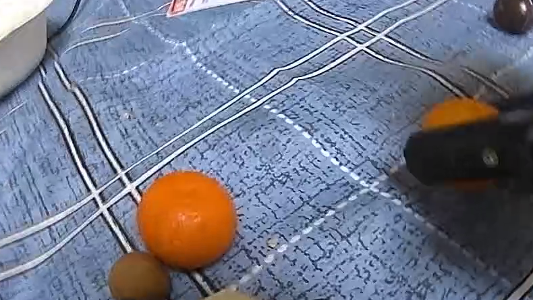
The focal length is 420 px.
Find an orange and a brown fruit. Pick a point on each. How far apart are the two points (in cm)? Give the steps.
Orange: pixel (185, 213), depth ≈ 13.8 cm
Brown fruit: pixel (139, 278), depth ≈ 13.7 cm
Offset in the image plane ≈ 2.7 cm
Depth offset = 13.8 - 13.7 = 0.1 cm
Total distance = sqrt(offset in the image plane^2 + depth offset^2) = sqrt(2.7^2 + 0.1^2) = 2.7 cm
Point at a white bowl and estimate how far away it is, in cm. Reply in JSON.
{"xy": [16, 12], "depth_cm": 30.1}
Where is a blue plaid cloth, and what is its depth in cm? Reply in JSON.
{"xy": [297, 98], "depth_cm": 19.2}
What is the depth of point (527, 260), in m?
0.115
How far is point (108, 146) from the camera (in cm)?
20.5
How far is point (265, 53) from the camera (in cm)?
22.4
